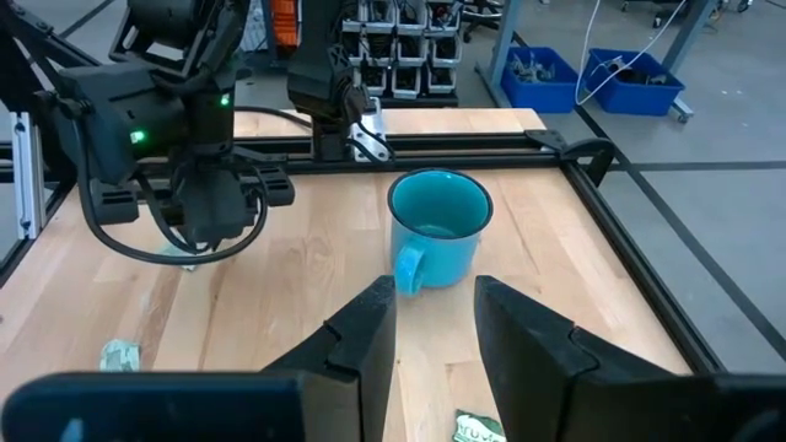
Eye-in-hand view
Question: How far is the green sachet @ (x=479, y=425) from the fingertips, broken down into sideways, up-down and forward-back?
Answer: Right by 6.5 centimeters, down by 23.4 centimeters, forward by 16.8 centimeters

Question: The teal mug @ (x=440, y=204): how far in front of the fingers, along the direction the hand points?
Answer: 35.4 centimeters

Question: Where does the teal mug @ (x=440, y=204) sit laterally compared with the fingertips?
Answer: Right by 4.3 centimeters

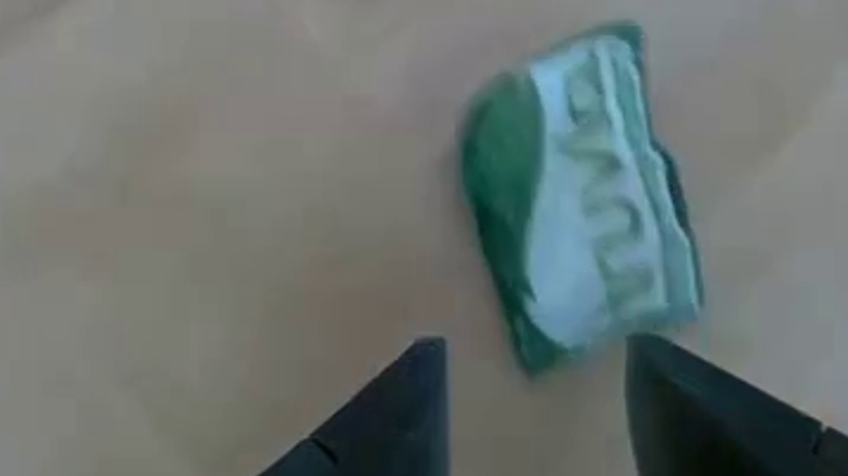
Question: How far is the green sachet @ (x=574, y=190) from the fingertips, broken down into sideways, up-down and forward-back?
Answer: Right by 0.6 centimeters, up by 2.2 centimeters, forward by 1.0 centimeters

